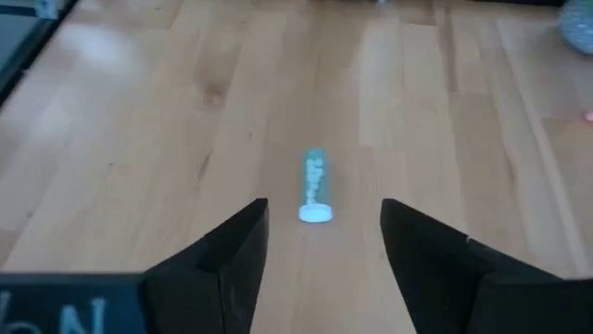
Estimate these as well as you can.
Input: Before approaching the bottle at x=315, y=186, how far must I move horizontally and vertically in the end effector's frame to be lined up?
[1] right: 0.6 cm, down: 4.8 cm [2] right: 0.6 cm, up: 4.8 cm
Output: 1
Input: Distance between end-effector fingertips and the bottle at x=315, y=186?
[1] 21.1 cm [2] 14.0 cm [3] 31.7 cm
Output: 2
